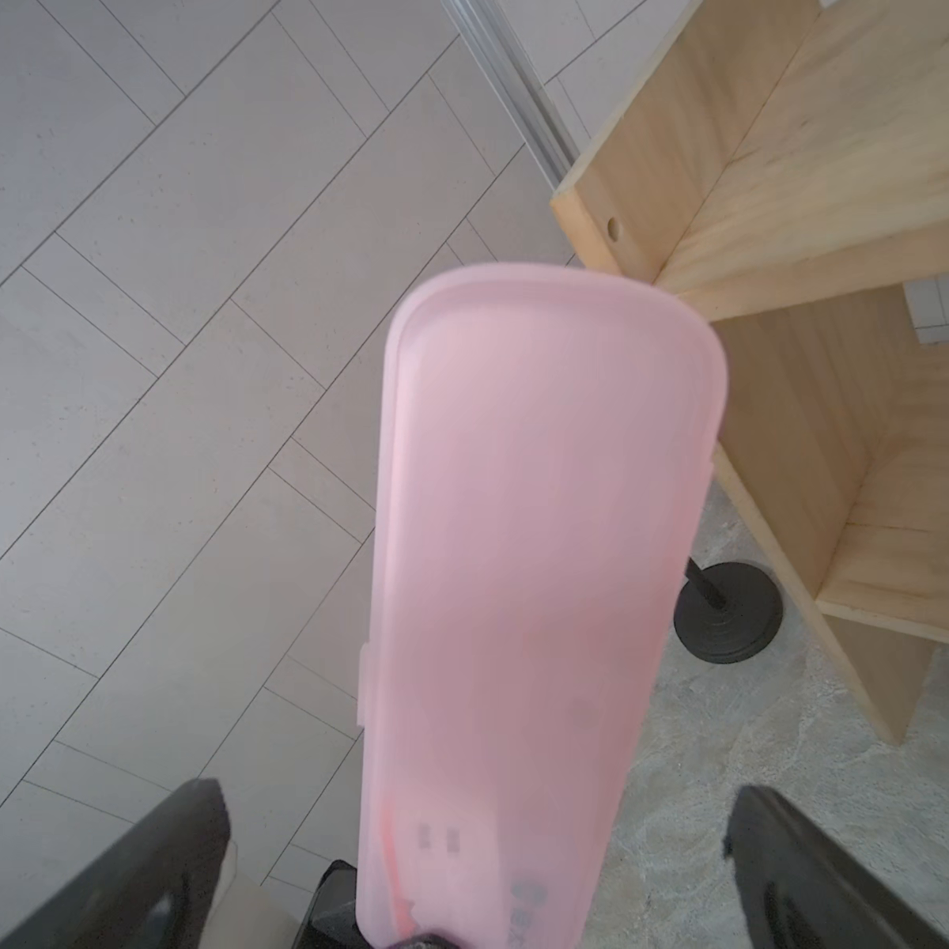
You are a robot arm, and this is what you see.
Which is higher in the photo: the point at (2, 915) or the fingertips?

The fingertips.

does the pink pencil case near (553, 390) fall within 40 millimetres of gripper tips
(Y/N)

N.

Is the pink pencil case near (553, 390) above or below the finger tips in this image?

Above.

